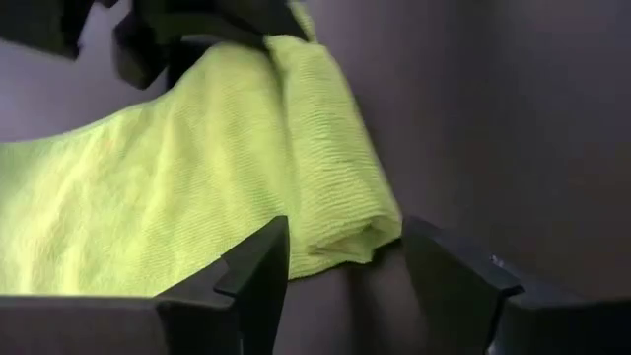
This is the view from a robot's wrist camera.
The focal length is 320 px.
the surface at [238, 206] / the surface at [470, 180] distance	117 millimeters
deeper object, the surface at [372, 170] vs the surface at [177, 225]	the surface at [177, 225]
the surface at [141, 177] z-depth	207 millimeters
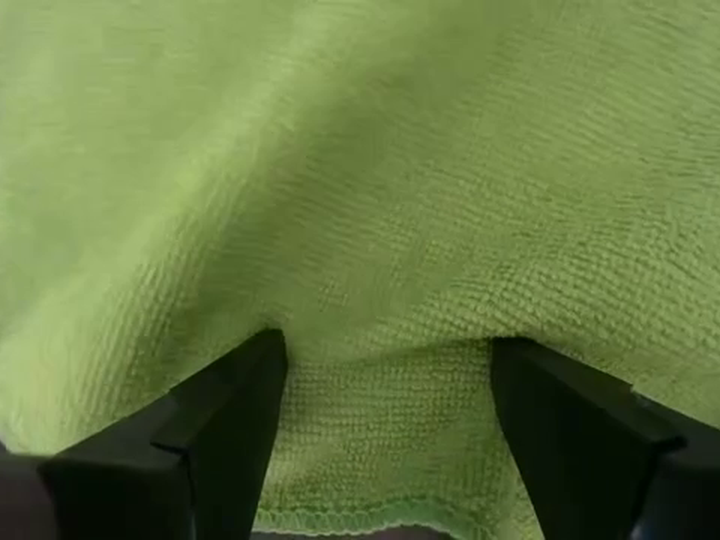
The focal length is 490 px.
the surface at [243, 107] / the surface at [291, 144] distance	15 millimeters
the surface at [699, 294] z-depth	95 millimeters
